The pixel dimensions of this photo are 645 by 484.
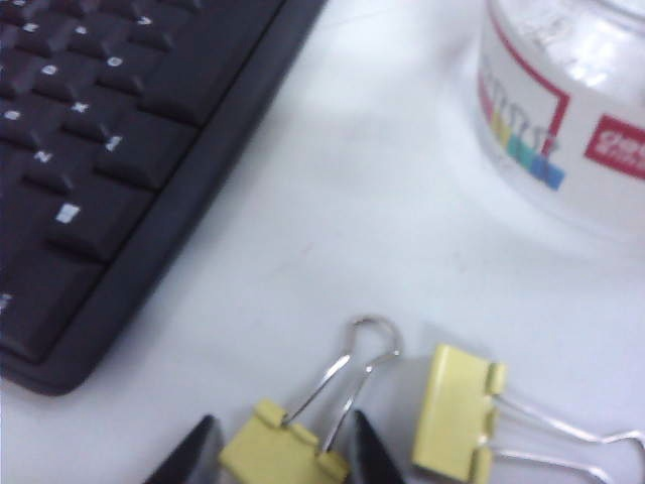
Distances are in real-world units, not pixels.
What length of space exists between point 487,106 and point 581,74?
45 mm

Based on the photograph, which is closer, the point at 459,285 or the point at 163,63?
the point at 459,285

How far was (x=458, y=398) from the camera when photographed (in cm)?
9.9

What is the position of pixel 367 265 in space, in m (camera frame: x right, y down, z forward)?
(0.010, 0.006, 0.127)

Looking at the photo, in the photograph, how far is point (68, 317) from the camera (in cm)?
11.6

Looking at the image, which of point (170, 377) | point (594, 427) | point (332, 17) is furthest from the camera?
point (332, 17)

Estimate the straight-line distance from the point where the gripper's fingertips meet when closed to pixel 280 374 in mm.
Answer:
23

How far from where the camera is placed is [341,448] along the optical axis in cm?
10.6

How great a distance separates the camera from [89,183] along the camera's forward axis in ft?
0.425

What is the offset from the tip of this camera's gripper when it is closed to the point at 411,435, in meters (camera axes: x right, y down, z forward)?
(0.028, 0.006, 0.011)

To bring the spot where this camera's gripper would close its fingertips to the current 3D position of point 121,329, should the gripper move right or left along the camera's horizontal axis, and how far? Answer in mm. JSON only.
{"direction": "left", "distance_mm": 47}

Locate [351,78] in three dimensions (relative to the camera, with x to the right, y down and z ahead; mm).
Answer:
(7, -58, 161)

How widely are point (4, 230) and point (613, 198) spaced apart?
0.153 m

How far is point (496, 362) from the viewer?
0.359ft

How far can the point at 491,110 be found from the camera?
119mm

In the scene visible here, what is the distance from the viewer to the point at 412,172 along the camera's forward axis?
0.453 feet

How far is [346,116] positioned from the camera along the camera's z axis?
15.3cm

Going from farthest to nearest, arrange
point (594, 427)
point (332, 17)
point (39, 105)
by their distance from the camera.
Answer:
point (332, 17) → point (39, 105) → point (594, 427)

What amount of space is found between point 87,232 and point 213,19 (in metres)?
0.082

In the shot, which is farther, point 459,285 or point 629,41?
point 629,41

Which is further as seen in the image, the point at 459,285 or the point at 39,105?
the point at 39,105

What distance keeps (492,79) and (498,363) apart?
6.8 cm

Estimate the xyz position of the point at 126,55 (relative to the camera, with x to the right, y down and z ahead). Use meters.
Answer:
(-0.066, -0.061, 0.149)

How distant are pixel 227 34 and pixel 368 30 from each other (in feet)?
0.172

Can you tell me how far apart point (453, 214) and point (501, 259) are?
0.018 meters

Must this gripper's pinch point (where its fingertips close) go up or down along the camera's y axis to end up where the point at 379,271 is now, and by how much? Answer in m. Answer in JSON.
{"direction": "up", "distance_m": 0.030}

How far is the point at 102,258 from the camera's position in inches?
4.79
